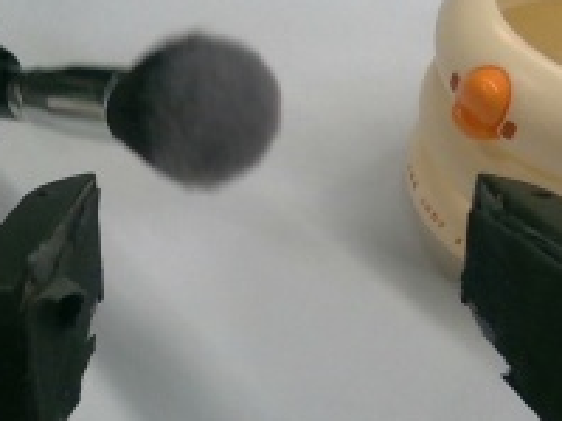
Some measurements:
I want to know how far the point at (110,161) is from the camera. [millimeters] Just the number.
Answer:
281
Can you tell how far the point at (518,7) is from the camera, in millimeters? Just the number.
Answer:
222
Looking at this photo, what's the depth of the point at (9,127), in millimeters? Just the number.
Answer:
296
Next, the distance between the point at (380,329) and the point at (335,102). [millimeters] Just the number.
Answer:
117
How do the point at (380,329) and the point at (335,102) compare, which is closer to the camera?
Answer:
point at (380,329)
